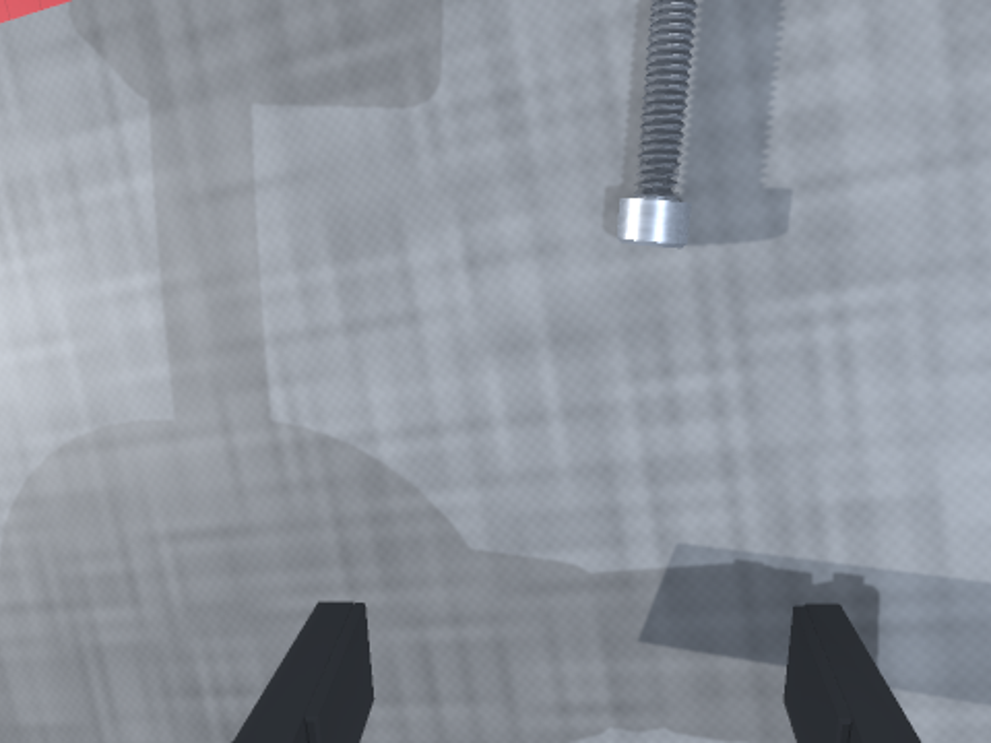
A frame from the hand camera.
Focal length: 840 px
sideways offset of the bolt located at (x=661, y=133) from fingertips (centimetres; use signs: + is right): 1.4
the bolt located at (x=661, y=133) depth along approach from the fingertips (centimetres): 2.4
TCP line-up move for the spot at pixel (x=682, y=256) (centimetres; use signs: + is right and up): 1.9, 6.4
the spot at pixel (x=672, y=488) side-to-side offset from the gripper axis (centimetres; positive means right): 1.8
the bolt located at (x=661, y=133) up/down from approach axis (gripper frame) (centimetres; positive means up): 8.6
